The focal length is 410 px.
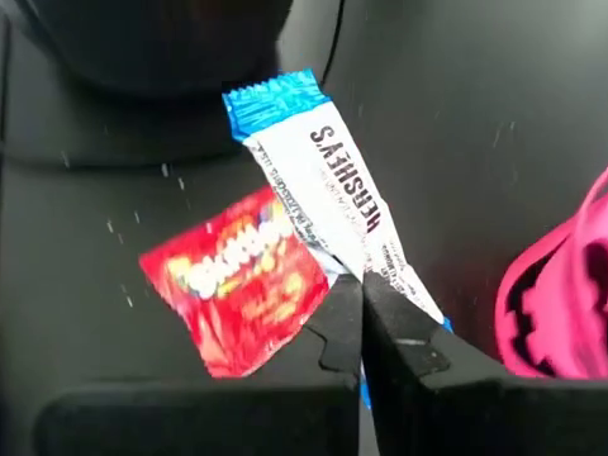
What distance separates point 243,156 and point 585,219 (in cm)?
16.6

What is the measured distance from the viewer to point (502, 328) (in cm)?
20.9

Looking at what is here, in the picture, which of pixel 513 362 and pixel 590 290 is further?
pixel 513 362

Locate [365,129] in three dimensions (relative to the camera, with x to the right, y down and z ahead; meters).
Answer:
(0.038, -0.060, 0.250)

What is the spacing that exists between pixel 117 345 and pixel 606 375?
19.6 centimetres

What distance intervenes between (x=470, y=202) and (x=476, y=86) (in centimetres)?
9.0

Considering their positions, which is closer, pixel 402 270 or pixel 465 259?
pixel 402 270

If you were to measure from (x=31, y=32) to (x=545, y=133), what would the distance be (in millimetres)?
300

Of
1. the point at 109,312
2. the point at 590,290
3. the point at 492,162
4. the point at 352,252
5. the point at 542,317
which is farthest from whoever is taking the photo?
the point at 492,162

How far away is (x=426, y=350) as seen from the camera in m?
0.065

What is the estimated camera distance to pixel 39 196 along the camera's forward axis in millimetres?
207

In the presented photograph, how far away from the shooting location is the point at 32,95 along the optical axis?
22.5 cm

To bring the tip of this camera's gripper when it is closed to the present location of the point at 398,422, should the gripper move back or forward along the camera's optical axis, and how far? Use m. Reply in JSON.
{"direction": "back", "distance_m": 0.035}

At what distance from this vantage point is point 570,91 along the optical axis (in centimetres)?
29.0

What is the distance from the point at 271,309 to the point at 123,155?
0.113 m

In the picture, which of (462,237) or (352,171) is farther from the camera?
(462,237)

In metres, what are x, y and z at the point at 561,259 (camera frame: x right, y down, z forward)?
(0.109, 0.013, 0.168)

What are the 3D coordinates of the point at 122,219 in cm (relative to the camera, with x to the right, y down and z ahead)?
(-9.1, -0.4, 21.0)

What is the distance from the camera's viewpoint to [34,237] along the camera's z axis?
7.89 inches

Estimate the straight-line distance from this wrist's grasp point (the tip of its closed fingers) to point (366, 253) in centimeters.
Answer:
1.1

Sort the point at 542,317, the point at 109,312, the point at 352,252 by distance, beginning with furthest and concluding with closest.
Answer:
the point at 109,312
the point at 542,317
the point at 352,252

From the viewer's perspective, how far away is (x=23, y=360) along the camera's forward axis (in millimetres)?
182

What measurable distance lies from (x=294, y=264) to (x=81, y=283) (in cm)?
10.0

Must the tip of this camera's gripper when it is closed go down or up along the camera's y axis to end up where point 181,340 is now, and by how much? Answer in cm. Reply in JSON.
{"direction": "down", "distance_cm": 3.4}

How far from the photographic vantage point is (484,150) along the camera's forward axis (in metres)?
0.259

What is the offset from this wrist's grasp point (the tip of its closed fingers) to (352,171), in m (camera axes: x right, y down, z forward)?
(-0.002, -0.033, 0.004)

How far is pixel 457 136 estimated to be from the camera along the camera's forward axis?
0.852 feet
